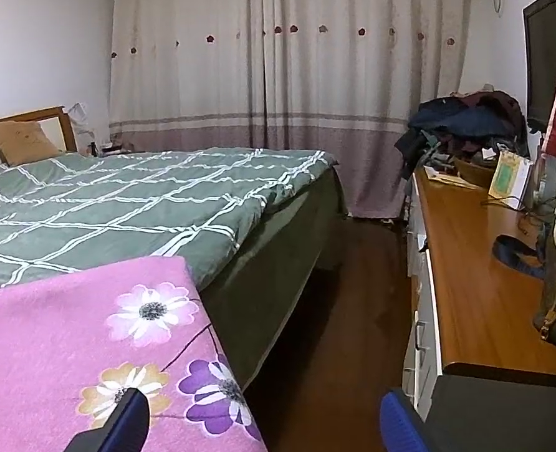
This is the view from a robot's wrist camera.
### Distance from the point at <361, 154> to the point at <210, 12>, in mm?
1665 mm.

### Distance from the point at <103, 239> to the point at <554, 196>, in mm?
1532 mm.

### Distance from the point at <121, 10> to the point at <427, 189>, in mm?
3091 mm.

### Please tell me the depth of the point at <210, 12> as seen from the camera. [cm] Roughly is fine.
275 cm.

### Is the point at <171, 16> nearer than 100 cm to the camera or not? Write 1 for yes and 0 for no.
0

